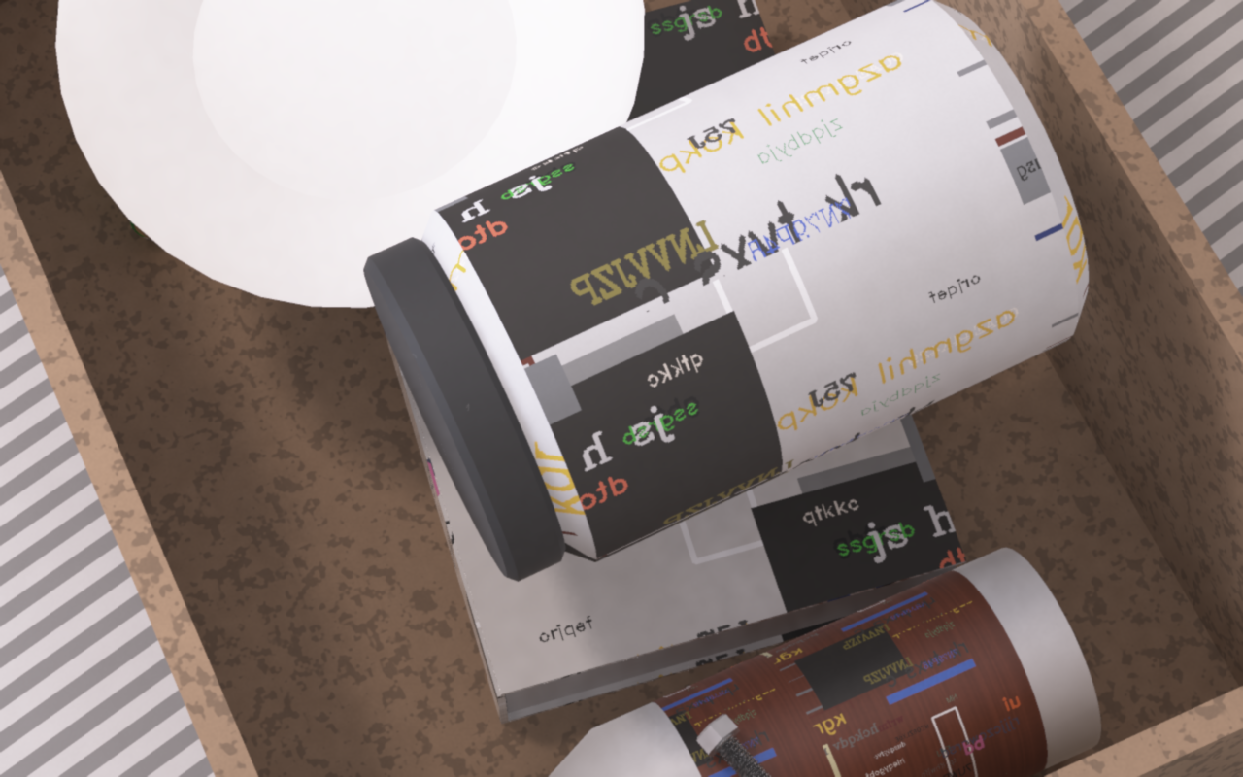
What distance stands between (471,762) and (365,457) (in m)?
0.092

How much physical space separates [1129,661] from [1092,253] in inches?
4.34

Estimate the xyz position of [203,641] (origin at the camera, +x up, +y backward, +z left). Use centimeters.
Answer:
(-6.7, -78.0, 11.0)

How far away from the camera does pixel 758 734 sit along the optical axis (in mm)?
711

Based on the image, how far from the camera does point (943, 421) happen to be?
2.644 feet

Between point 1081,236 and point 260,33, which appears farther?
point 260,33

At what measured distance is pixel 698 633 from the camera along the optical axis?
75.6 cm

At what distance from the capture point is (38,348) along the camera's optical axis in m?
0.687

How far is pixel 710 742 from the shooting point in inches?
27.59

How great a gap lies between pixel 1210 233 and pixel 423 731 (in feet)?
0.861

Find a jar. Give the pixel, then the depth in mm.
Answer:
[733, 285], 646 mm

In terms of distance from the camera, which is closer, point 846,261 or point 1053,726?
point 846,261

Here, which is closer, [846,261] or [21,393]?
[846,261]

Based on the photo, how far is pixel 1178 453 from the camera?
74.7cm

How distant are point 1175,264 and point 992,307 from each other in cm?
6.0

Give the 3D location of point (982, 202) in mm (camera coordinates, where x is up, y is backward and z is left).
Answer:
(41, -653, -80)

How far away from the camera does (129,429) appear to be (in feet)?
2.646

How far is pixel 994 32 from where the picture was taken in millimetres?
751
